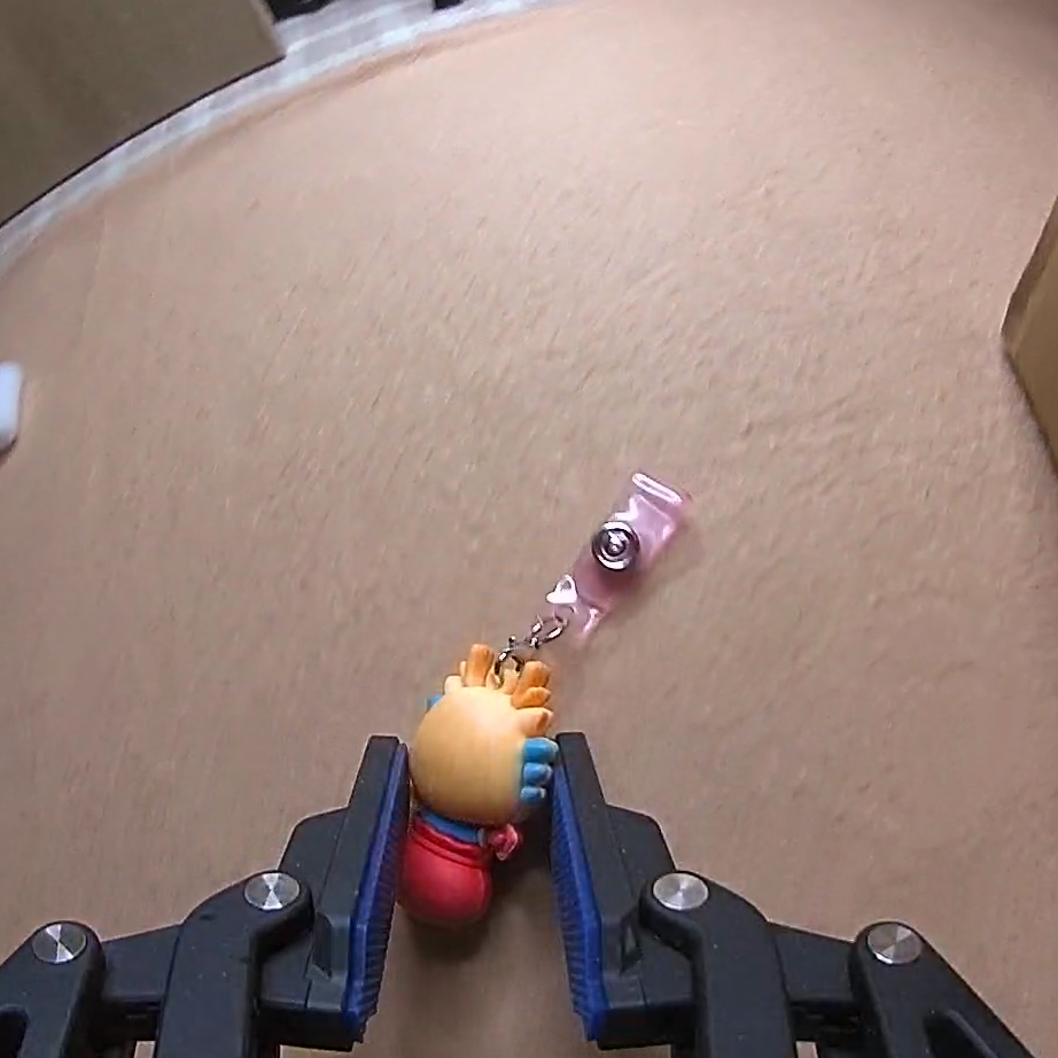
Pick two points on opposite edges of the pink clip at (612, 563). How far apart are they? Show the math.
True size ≈ 3.5 cm
Edges: (568, 626), (667, 487)
Size in pixels = sqrt((667 - 568)^2 + (626 - 487)^2) = 171 px
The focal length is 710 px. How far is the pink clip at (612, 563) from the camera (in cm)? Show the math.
Depth = focal length * true size / size in pixels = 710 * 3.5 / 171 = 14.5 cm
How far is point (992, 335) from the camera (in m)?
0.13
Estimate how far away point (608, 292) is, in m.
0.16
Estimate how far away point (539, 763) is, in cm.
11.1
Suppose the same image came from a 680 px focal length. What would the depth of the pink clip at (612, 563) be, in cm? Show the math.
Depth = focal length * true size / size in pixels = 680 * 3.5 / 171 = 13.9 cm
